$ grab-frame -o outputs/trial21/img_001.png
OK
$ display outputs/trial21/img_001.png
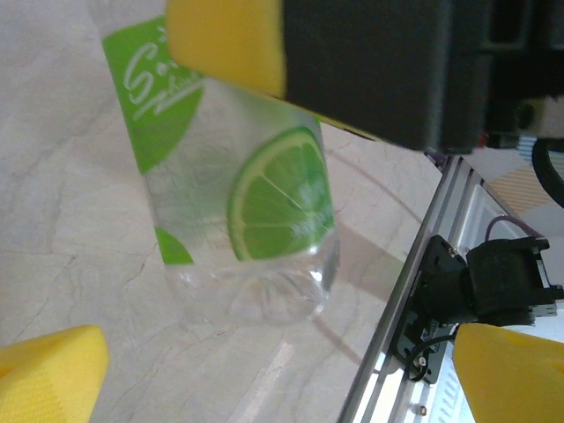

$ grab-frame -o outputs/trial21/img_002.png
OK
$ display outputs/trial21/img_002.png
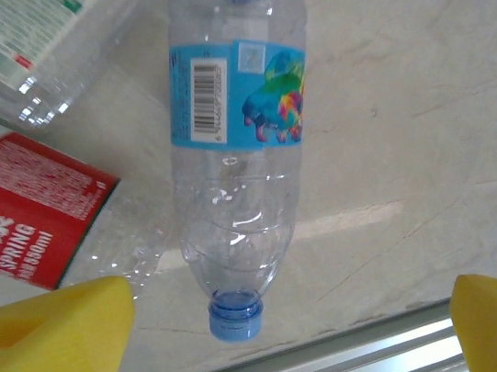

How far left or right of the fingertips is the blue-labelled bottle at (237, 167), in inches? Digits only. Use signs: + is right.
-1.0

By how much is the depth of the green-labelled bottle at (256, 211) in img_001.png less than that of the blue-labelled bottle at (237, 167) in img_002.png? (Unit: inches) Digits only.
2.6

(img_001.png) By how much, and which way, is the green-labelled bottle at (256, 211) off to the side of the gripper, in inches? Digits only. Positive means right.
-0.3

